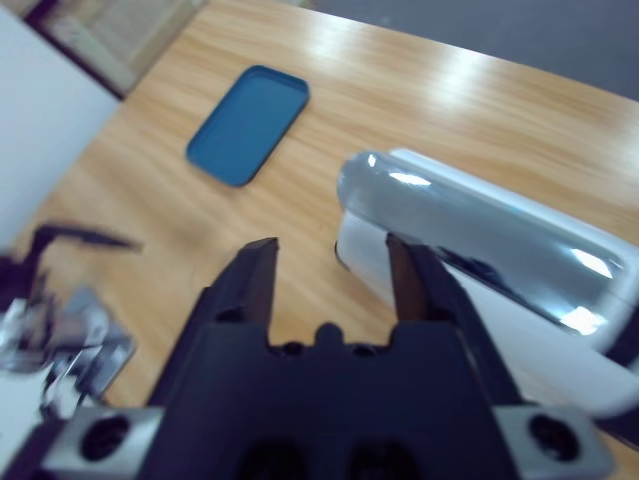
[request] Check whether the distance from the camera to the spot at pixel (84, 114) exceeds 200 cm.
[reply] No
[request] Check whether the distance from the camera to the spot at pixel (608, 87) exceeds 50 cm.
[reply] Yes
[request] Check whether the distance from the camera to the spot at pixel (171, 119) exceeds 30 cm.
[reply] Yes
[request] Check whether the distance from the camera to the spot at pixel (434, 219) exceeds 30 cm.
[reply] No
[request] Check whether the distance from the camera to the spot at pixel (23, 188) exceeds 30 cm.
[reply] Yes
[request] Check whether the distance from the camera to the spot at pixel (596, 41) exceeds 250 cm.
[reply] No
